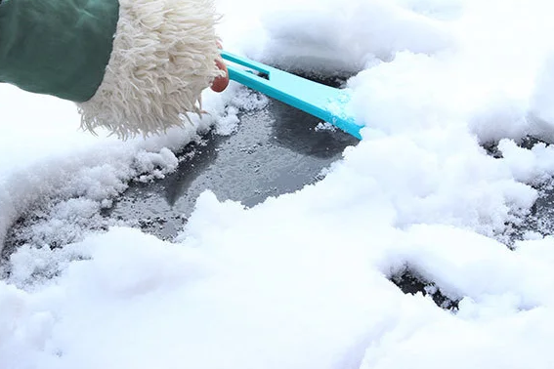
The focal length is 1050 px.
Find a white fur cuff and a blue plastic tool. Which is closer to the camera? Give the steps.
White fur cuff: at (155, 55), depth ≈ 94.5 cm
Blue plastic tool: at (294, 91), depth ≈ 112.2 cm
Compare the depths: 94.5 < 112.2
Answer: white fur cuff
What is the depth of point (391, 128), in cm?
102.9
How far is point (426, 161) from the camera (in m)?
0.975
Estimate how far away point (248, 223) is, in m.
0.951
